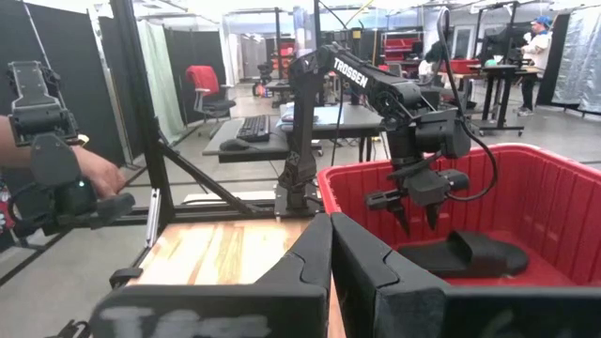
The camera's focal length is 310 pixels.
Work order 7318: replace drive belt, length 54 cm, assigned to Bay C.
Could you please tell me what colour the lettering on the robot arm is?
The lettering on the robot arm is white.
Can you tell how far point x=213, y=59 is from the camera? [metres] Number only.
4.93
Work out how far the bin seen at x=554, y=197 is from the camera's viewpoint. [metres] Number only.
0.56
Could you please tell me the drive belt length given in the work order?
54 cm
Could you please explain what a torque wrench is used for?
A torque wrench is used to tighten a nut or bolt to a specific torque.
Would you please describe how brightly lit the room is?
Brightly lit
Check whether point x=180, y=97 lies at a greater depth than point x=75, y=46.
Yes
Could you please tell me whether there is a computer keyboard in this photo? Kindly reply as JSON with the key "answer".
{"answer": "yes"}
